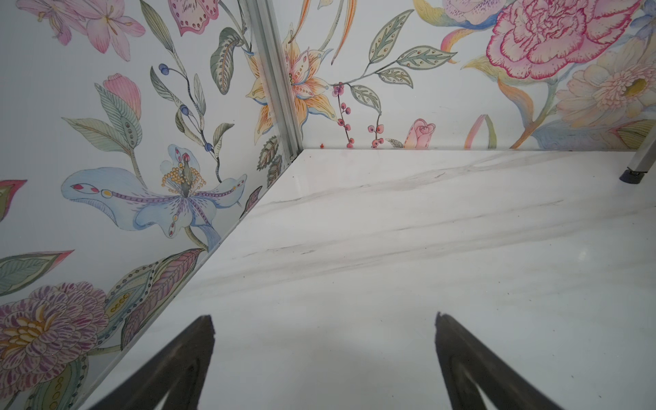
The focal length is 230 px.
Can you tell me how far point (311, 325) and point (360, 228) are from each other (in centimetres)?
12.4

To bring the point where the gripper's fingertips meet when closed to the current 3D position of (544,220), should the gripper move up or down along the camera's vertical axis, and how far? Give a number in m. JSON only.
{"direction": "up", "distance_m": 0.030}

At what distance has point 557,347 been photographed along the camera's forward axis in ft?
0.538

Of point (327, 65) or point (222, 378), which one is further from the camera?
point (327, 65)

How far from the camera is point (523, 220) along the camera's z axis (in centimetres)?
25.7

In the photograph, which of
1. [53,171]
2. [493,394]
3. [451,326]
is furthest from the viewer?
[53,171]

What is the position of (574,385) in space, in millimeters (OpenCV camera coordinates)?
(160, 111, 148)

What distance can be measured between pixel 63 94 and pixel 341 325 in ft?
1.047

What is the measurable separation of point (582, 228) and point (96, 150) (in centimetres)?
50.6

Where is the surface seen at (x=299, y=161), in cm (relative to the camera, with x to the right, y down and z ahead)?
(-5.1, -7.2, 46.5)

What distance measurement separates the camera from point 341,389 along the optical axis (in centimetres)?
16.5

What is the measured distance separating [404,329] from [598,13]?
1.501 feet

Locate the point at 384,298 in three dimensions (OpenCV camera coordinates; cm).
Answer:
(5.5, 8.5, 21.3)

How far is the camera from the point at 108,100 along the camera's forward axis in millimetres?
242

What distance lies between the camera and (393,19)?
1.238ft

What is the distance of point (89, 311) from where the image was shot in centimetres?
23.9

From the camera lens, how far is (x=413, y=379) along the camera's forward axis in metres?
0.163

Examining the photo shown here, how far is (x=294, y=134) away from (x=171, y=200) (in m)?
0.289

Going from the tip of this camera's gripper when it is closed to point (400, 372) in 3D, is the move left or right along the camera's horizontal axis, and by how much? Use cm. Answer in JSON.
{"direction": "right", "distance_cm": 5.6}

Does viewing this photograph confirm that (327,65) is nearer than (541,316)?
No

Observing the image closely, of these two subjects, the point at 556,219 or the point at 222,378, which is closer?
the point at 222,378

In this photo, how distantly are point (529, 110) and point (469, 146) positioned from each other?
0.096m

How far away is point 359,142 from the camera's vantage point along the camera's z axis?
509mm

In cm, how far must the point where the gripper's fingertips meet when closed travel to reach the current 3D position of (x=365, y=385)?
10.6

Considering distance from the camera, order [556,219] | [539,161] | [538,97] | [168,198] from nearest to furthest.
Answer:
1. [556,219]
2. [168,198]
3. [539,161]
4. [538,97]

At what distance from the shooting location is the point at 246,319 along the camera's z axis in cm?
21.8

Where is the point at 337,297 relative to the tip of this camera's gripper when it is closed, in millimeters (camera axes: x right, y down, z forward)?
(13, 37, 127)
